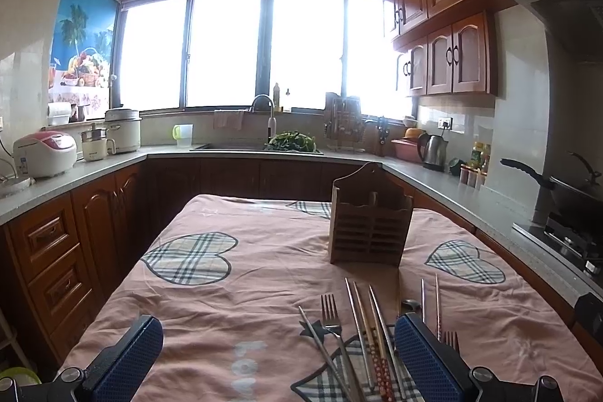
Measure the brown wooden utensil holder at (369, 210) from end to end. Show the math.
Real size ≈ 18.7 cm
Edge pixels: (368, 262), (375, 163)
Apparent size = √((375 - 368)² + (262 - 163)²) = 99 px
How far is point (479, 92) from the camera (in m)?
0.89
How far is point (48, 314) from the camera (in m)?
0.76
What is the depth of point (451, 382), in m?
0.06
